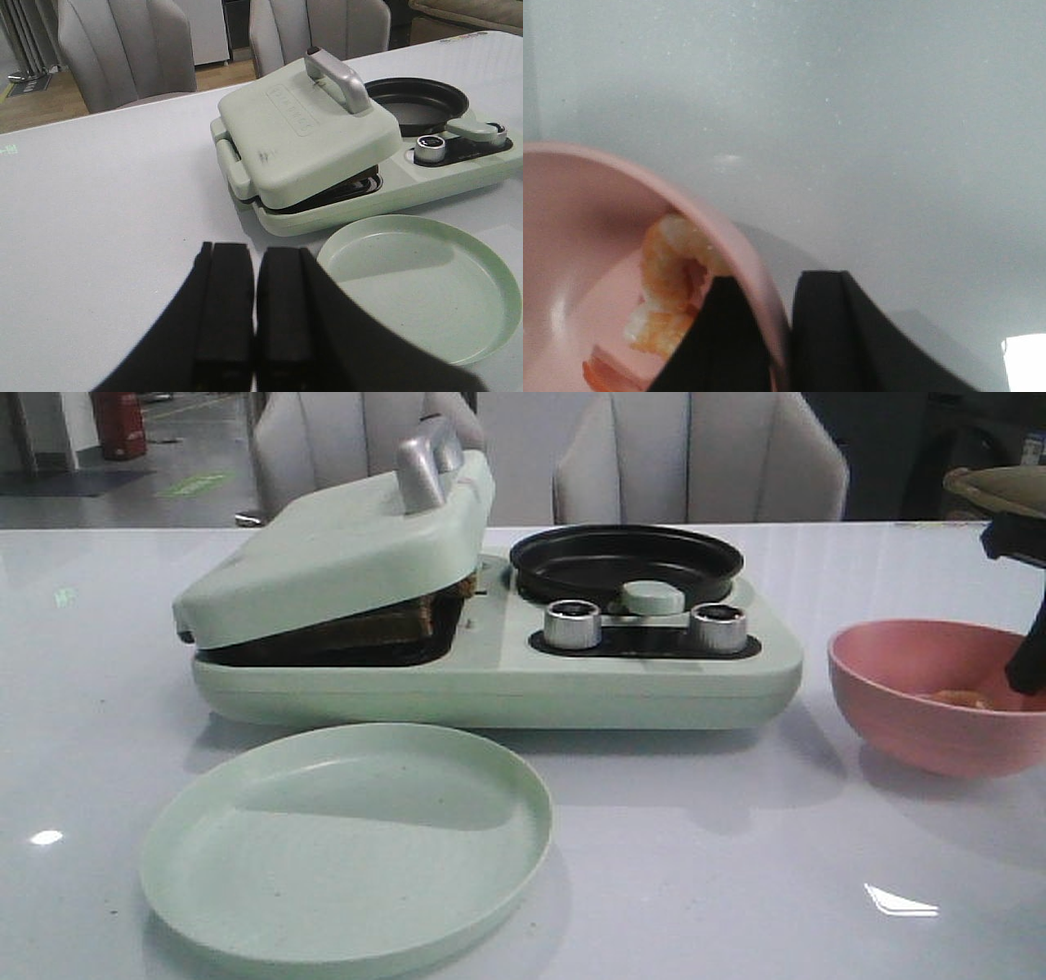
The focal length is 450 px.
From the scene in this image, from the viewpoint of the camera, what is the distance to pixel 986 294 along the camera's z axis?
0.476 feet

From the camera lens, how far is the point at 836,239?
0.514 feet

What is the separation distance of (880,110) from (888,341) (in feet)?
0.292

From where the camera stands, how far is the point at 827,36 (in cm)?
15.4

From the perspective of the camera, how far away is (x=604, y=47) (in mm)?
177

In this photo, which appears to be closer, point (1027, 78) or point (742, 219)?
point (1027, 78)

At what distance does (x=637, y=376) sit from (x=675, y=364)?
0.095m

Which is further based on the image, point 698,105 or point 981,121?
point 698,105

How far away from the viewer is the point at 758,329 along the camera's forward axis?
88mm

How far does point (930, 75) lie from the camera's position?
146 millimetres

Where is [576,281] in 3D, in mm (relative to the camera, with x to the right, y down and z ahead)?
(-76, 31, 165)

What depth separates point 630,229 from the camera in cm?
16.0

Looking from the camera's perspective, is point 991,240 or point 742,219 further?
point 742,219

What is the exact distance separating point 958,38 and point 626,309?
0.474 feet

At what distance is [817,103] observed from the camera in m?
0.156

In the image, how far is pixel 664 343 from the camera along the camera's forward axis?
154mm

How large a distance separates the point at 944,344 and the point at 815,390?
0.087 metres

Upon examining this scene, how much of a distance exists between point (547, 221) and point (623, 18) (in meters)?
0.082

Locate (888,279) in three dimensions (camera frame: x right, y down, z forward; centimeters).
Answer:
(3.4, 2.8, 15.3)

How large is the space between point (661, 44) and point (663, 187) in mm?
58

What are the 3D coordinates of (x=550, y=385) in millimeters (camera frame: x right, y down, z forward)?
(-82, 66, 160)
